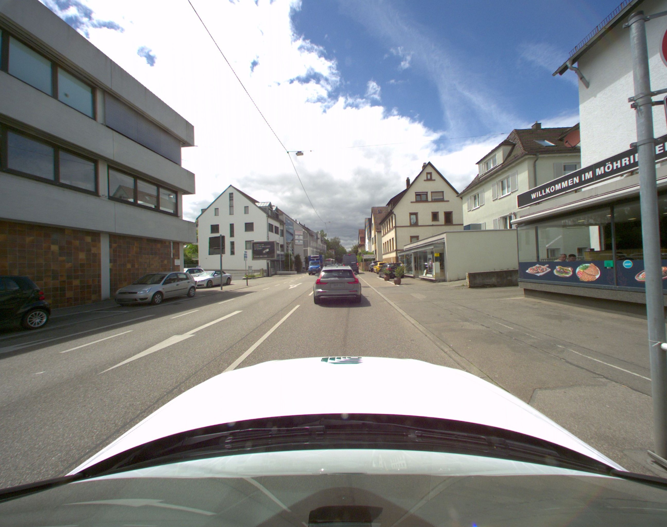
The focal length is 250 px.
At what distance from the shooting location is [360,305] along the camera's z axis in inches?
358

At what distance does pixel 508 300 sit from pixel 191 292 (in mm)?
14902

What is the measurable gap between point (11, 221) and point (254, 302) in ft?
30.6

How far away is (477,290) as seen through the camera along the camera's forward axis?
11515 millimetres

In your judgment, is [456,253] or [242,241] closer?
[456,253]

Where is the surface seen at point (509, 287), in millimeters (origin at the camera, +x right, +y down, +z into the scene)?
(8202, 1216, 11958)

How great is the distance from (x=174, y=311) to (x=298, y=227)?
47.9 metres

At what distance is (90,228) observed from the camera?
1145cm

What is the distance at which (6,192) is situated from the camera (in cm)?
878

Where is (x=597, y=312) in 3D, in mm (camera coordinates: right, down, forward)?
(6447, 1248, 6216)

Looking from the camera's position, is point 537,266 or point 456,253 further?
point 456,253

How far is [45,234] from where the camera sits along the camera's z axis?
1032cm

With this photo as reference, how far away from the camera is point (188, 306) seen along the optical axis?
10537mm

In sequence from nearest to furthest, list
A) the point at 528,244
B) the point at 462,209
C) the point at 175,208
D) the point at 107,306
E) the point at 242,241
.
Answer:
the point at 107,306 → the point at 528,244 → the point at 175,208 → the point at 462,209 → the point at 242,241

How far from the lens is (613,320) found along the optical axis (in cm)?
545

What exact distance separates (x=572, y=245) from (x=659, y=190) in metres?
14.1

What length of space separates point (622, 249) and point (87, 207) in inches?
817

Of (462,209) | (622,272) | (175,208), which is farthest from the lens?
(462,209)

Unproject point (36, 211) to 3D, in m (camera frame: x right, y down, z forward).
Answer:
(-11.60, -1.92, 9.58)

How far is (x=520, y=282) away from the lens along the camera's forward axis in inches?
357

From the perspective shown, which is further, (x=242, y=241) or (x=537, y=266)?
(x=242, y=241)

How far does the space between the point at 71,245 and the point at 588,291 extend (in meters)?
19.2

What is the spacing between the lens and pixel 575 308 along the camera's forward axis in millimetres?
6843
